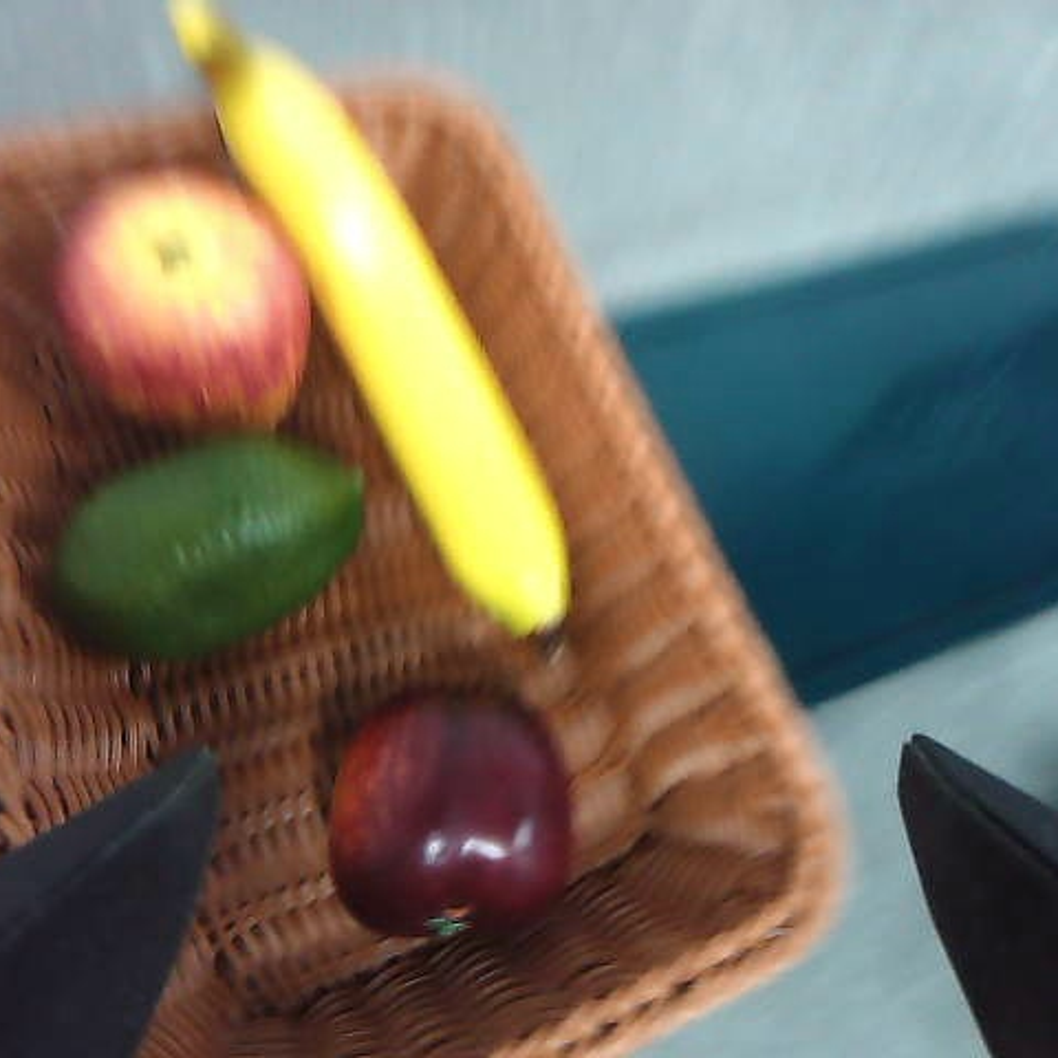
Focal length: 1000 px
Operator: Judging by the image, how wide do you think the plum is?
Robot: Approximately 2.4 inches
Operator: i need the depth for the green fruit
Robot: Approximately 10.3 inches
